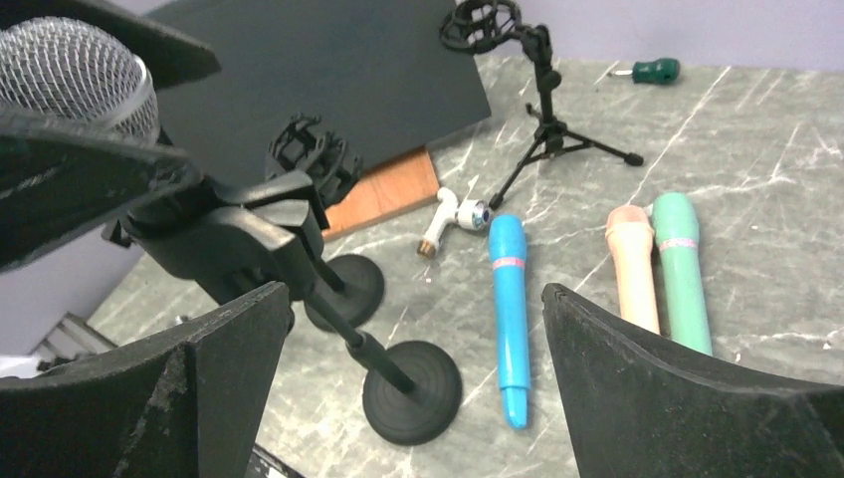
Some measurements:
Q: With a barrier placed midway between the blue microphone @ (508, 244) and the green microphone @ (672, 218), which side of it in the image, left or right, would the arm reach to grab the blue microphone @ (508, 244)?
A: Left
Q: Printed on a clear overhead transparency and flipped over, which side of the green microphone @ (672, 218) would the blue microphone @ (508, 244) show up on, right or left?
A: Right
